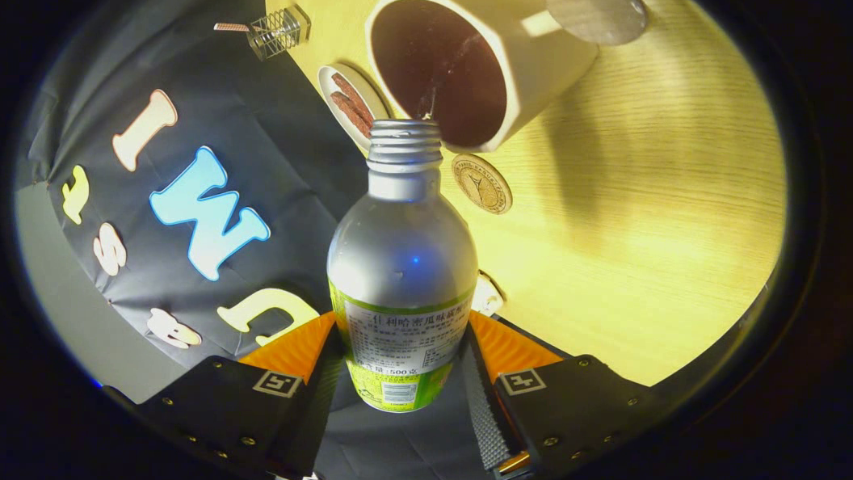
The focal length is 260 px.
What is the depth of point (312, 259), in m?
0.70
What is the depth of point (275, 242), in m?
0.66
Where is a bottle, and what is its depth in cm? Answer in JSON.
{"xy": [403, 251], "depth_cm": 8.7}
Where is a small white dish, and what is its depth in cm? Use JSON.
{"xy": [327, 69], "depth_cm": 39.7}
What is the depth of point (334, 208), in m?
0.70
